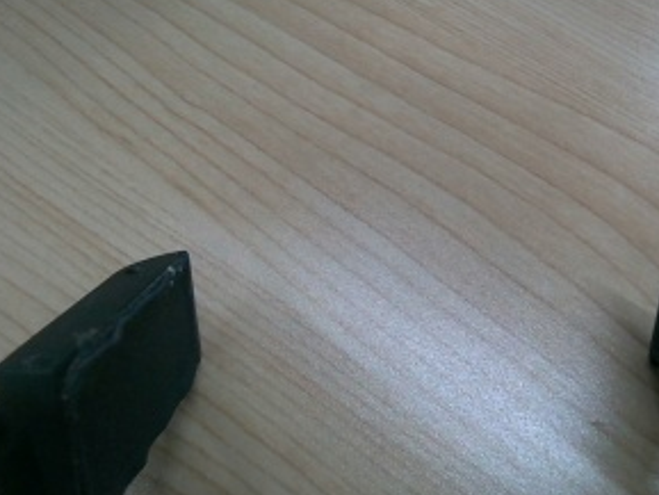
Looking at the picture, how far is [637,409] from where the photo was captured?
89 mm

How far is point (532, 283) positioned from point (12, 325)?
109mm

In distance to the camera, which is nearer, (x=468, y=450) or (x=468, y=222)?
(x=468, y=450)

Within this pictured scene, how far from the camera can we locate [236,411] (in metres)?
0.097

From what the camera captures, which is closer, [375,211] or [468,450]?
[468,450]

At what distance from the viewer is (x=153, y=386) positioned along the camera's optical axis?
74 mm

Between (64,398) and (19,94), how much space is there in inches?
4.51

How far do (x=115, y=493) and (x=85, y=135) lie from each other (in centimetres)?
9.5

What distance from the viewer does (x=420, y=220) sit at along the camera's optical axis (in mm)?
112

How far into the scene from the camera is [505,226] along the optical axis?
109mm

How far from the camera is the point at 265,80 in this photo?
13.5cm

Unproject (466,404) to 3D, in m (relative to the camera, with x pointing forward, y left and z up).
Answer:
(0.093, -0.026, -0.030)

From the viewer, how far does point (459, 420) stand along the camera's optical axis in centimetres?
9.2

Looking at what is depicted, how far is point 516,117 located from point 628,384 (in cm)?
6.8

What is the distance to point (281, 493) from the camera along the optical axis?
8.9 cm

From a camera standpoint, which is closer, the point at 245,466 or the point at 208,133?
the point at 245,466

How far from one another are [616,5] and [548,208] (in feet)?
0.253

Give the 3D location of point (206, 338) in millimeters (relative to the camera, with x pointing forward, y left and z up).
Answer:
(104, 25, -19)

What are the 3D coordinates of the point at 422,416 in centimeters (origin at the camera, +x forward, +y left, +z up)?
(9.3, -1.8, -3.2)

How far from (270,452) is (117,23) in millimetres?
128

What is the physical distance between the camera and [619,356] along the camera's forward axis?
0.093 metres
